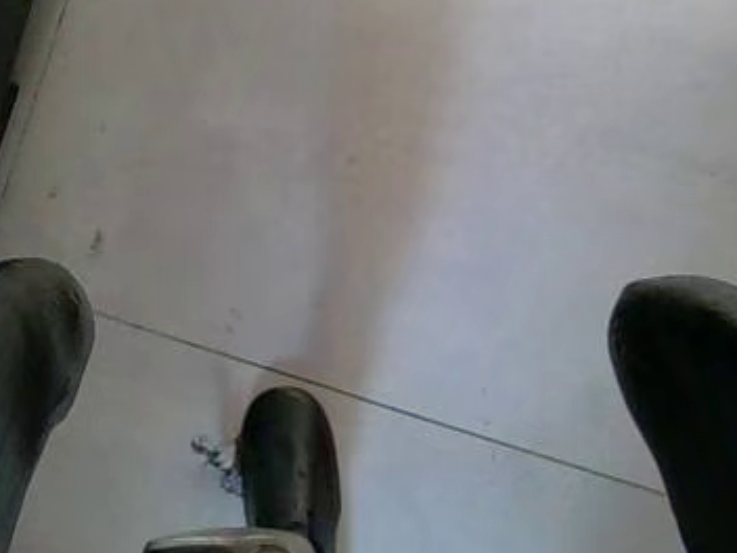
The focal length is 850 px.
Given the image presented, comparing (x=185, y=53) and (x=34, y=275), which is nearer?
(x=34, y=275)

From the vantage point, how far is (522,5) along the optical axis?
0.634 m

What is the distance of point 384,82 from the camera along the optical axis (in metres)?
0.637

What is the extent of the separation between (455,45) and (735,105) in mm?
206

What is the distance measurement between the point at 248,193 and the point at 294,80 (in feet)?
0.310

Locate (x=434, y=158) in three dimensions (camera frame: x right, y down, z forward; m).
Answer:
(0.049, -0.090, 0.636)

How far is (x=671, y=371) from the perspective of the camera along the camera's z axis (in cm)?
9.4

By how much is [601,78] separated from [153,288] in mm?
373

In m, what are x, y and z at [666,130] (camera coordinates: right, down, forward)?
(0.216, -0.107, 0.632)

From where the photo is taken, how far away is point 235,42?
64.2 centimetres

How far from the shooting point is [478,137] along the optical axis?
635 mm

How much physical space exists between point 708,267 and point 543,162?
0.136 metres

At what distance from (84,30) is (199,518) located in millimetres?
394

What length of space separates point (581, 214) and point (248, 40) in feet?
0.930

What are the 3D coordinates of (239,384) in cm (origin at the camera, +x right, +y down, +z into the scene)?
(-9.8, 8.1, 64.3)

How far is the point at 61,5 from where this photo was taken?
2.124 ft

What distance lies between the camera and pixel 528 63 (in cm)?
63.4

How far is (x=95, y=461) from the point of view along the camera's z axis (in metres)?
0.647

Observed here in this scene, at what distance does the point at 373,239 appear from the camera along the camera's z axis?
638 millimetres

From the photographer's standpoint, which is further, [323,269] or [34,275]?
[323,269]
